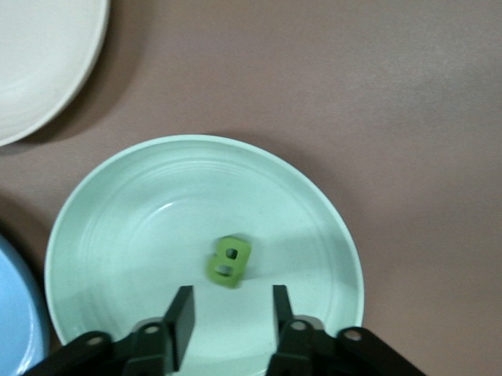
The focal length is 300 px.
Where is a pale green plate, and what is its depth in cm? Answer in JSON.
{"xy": [138, 230], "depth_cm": 21.0}
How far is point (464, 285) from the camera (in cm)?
19.9
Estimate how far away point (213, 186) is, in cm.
19.9
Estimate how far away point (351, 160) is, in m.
0.193
